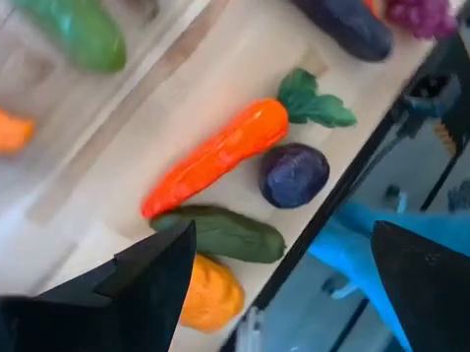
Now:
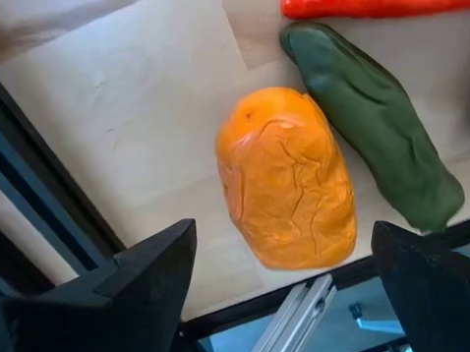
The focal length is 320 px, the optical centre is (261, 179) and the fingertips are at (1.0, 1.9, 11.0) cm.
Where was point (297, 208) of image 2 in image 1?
[204, 302]
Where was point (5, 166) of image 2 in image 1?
out of view
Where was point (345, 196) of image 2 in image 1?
[222, 281]
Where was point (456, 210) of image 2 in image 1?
[284, 243]
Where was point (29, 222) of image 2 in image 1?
out of view
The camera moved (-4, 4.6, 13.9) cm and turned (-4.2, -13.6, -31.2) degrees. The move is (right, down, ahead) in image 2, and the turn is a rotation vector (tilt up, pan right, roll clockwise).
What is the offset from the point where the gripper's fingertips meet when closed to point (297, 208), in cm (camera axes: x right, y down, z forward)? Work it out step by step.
Match in image 1: (204, 302)
Lens distortion: small
With the camera's turn undone = (204, 302) rotated by (4.2, 13.6, 31.2) degrees = (231, 248)
Disparity in x = 231 - 297 = -66 px
Pixels from centre = 231 - 261 = -30 px
Depth = (focal length * move right - pixels from centre * move ahead) / disparity = (320 * (-4) - (-30) * 13.9) / (-66) = (-1280 - (-417)) / (-66) = -863 / (-66) = 13.1 cm
Right of the camera = (x - centre x) * depth / focal length = (297 - 261) * 13.1 / 320 = 1.5 cm
Down from the camera = (y - centre y) * depth / focal length = (208 - 179) * 13.1 / 320 = 1.2 cm
From the fingertips = (right, down, depth) - fingertips = (1.5, 1.2, 13.1) - (1.0, 1.9, 11.0) = (0.5, -0.7, 2.1) cm
Between the fingers? no
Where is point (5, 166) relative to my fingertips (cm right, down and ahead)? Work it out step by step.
Match in image 1: out of view, so can't triangulate
Estimated depth ~ 14.7 cm
Right of the camera ~ -12.0 cm
Down from the camera ~ -0.6 cm
From the fingertips = (right, down, depth) - fingertips = (-12.0, -0.6, 14.7) - (1.0, 1.9, 11.0) = (-13.0, -2.5, 3.7) cm
Between the fingers? no
